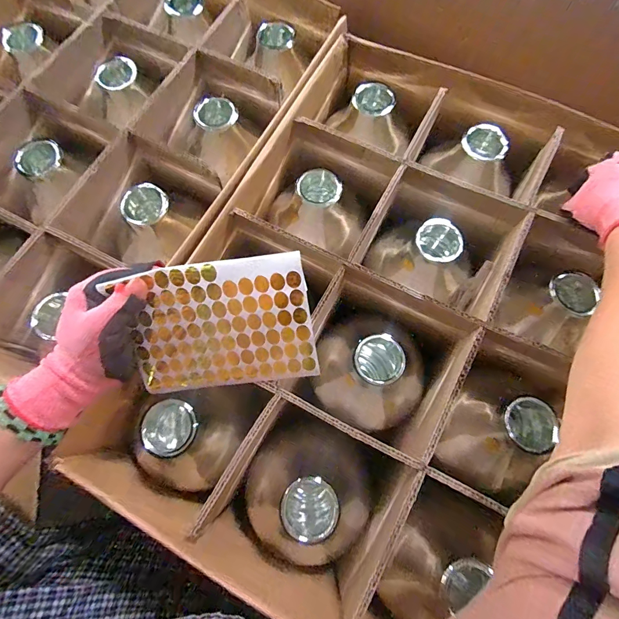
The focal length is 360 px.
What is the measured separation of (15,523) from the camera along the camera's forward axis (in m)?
0.38

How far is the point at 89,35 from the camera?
0.47 meters

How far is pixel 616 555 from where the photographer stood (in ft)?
0.48

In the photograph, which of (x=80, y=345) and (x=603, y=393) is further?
(x=80, y=345)

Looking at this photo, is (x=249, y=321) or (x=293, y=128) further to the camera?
(x=293, y=128)

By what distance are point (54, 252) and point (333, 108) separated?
16.06 inches

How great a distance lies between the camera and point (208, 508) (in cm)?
30.0

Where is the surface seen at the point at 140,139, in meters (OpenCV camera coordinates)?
(-0.209, -0.210, 0.443)

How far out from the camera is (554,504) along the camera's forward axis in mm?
178

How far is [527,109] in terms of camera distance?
1.487ft

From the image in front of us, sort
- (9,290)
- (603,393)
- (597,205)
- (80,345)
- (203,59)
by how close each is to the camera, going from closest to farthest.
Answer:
(603,393)
(80,345)
(597,205)
(9,290)
(203,59)

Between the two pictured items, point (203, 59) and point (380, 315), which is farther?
point (203, 59)

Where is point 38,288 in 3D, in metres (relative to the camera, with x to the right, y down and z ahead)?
(-0.307, -0.023, 0.405)

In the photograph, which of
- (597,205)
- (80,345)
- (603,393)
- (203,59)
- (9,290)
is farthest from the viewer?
(203,59)

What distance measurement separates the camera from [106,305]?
0.900 feet

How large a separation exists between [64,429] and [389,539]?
289mm

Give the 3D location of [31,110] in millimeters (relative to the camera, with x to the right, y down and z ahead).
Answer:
(-348, -248, 447)

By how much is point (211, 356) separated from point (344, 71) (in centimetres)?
43.2

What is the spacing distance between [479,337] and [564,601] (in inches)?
8.69

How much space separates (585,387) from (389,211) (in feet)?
0.94

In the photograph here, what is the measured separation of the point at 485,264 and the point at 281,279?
25.9 centimetres

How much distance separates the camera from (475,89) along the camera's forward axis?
0.47 metres

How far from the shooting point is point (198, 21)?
50.1 centimetres
